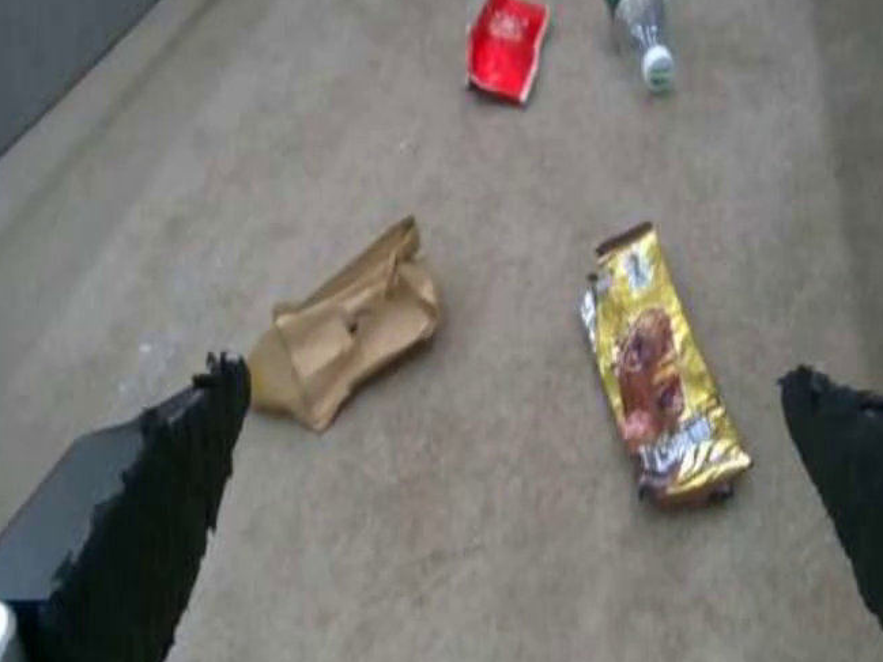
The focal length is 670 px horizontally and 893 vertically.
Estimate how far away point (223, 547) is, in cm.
50.0
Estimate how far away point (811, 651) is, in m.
0.371
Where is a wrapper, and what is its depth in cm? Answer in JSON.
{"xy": [664, 366], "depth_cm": 49.3}
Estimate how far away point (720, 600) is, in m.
0.398
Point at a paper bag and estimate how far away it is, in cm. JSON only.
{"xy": [351, 328], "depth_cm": 54.8}
